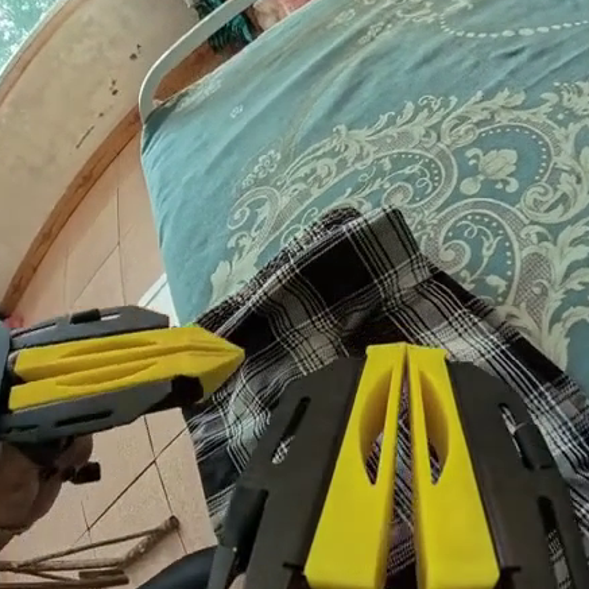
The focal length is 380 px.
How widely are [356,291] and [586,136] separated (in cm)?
28.0

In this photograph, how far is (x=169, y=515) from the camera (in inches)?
47.18

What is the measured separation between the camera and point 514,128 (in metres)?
0.338

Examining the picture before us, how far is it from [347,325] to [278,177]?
27.1 cm

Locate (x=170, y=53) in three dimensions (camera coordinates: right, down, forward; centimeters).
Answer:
(-29.6, -52.2, 75.2)

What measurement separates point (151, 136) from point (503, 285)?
81.7 centimetres

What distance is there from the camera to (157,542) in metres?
1.191

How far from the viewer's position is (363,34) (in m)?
0.569

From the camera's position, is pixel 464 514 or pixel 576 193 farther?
pixel 576 193

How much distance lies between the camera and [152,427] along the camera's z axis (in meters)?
1.427

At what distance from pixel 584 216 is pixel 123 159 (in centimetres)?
336.0

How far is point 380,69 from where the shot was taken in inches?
19.61

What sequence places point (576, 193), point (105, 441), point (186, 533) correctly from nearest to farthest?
1. point (576, 193)
2. point (186, 533)
3. point (105, 441)

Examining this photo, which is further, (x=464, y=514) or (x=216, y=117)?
(x=216, y=117)

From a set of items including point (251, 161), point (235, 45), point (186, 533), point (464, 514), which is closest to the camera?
point (464, 514)

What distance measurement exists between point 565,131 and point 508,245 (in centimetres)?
15.3

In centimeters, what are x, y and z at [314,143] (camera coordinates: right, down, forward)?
(1.9, -20.0, 49.4)

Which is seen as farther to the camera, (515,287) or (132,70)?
(132,70)

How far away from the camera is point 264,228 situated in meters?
0.473

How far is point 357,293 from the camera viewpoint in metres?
0.306

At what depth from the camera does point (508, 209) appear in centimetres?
30.5

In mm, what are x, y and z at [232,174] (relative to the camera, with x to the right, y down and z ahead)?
(-97, -177, 568)

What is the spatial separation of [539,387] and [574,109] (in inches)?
12.03
